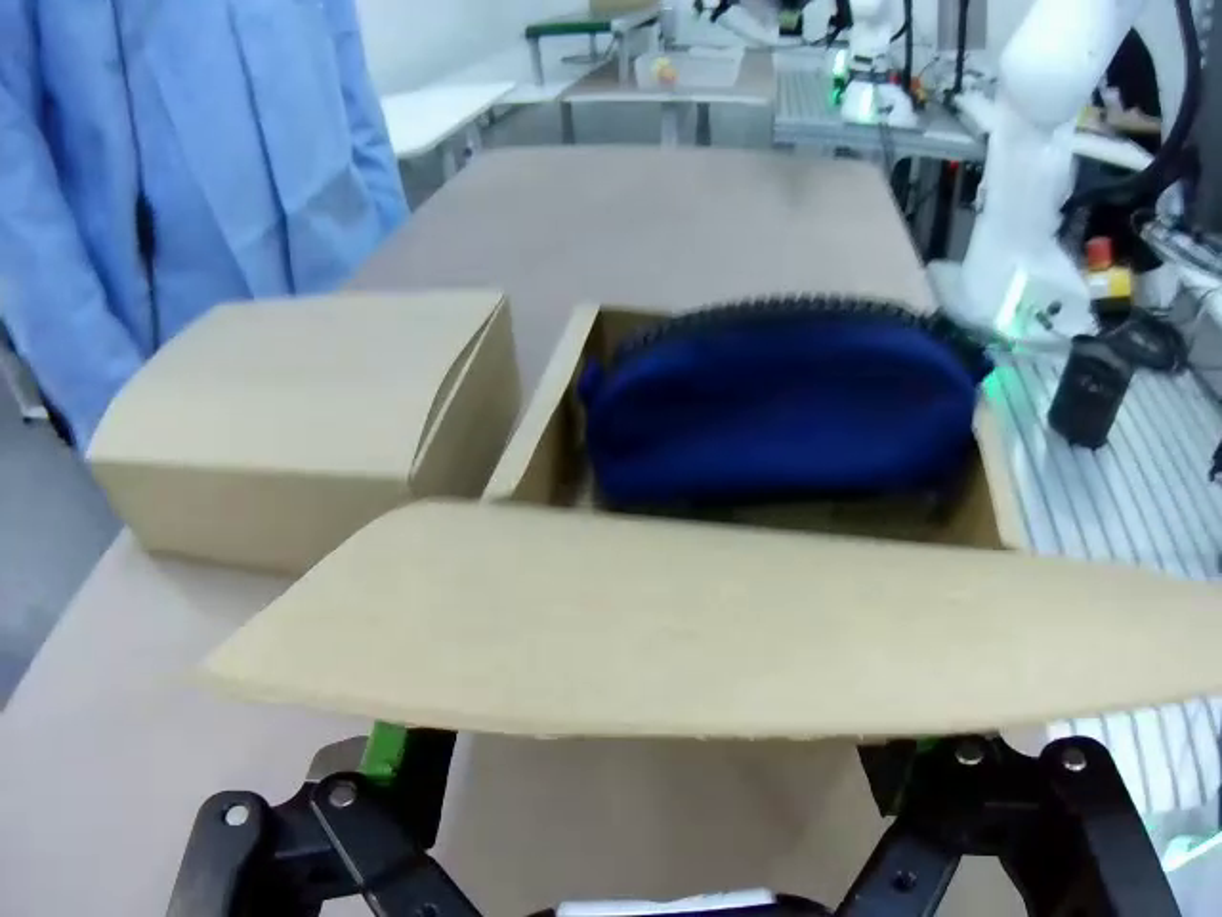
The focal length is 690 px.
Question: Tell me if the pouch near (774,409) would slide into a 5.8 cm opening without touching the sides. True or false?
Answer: False.

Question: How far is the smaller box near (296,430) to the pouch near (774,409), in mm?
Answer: About 249 mm.

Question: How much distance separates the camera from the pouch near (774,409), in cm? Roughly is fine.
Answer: About 35 cm.

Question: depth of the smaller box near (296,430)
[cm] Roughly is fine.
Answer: About 34 cm.

